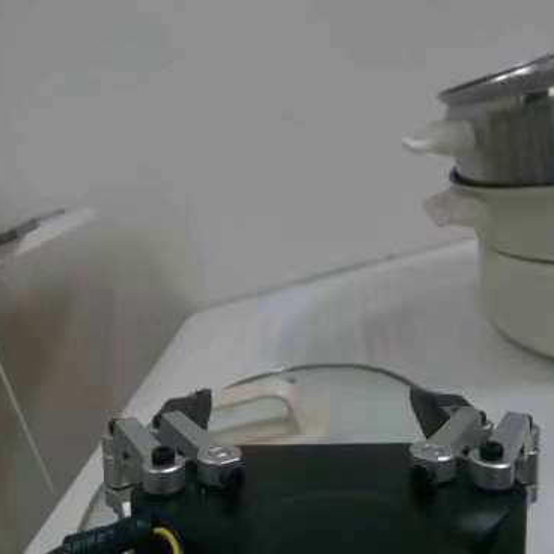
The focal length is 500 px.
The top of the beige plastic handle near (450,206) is 139 mm above the table.
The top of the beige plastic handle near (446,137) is 197 mm above the table.
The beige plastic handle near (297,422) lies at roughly 356 mm from the camera.
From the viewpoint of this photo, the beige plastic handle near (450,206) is 406 mm away.
